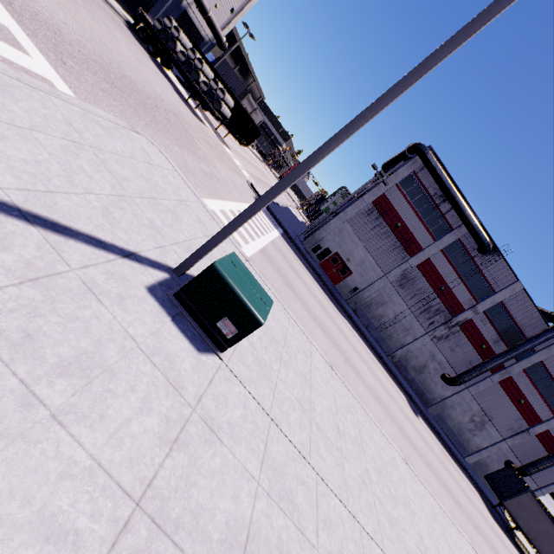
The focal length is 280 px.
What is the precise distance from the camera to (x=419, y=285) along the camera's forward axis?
29031mm

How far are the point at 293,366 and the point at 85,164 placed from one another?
638cm

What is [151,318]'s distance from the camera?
4.12 m

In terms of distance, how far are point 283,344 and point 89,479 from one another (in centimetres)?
570

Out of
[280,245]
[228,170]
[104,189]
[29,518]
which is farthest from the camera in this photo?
[228,170]

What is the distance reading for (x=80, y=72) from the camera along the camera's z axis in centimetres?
828

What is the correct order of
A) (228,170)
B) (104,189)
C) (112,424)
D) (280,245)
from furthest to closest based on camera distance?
(228,170)
(280,245)
(104,189)
(112,424)

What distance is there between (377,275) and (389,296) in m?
2.66

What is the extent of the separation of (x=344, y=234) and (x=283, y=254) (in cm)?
1308

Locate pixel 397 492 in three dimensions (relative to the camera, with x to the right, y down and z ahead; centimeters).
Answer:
(352, 630, 809)

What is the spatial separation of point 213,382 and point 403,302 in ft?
95.7

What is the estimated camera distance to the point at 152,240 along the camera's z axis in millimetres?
5438

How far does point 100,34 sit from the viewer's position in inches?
521

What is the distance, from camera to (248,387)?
16.7 feet

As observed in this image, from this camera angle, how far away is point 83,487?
90.2 inches

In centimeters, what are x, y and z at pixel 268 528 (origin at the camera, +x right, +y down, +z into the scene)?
(-11, 325, 358)

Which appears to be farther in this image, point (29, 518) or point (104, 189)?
point (104, 189)

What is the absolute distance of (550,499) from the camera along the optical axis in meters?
62.0

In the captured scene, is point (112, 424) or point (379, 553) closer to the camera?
point (112, 424)

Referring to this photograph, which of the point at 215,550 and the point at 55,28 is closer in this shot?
the point at 215,550

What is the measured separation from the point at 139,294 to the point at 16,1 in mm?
9975

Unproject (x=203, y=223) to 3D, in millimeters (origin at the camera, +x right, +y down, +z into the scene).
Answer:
(-2205, -1605, 8352)

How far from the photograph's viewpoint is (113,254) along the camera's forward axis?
427 centimetres
